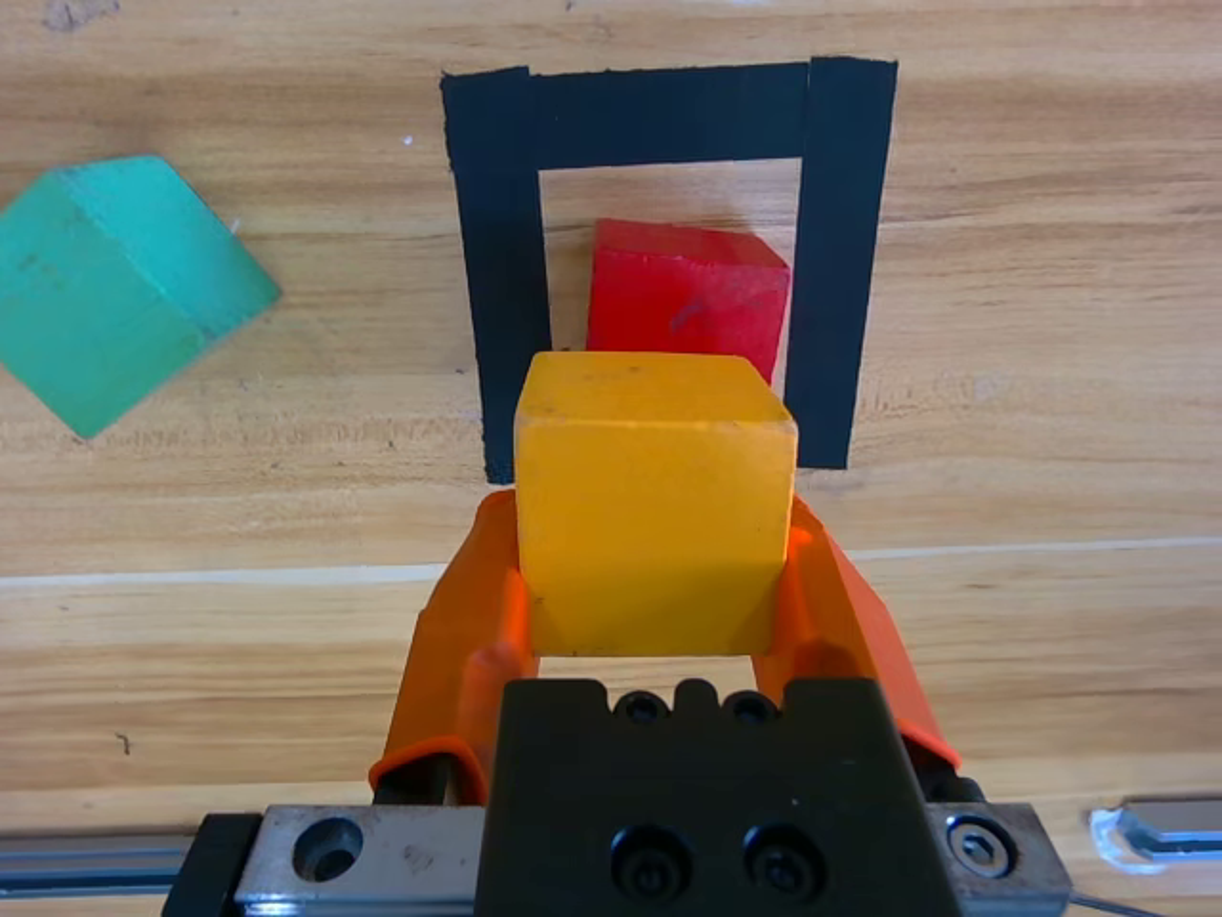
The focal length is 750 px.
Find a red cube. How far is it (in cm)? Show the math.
Position in the image: (676, 287)
Endpoints: (592, 277), (784, 313)
Size in the image = sqrt((784 - 592)^2 + (313 - 277)^2) = 195 px
Physical size: about 3.9 cm
Depth = focal length * physical size / size in the image = 750 * 3.9 / 195 = 15.0 cm
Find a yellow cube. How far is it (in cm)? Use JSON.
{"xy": [655, 457], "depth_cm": 11.3}
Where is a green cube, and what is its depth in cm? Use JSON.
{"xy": [125, 277], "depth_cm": 14.6}
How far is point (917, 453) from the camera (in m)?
0.21
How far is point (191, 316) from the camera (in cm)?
15.1
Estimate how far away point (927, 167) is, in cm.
17.7
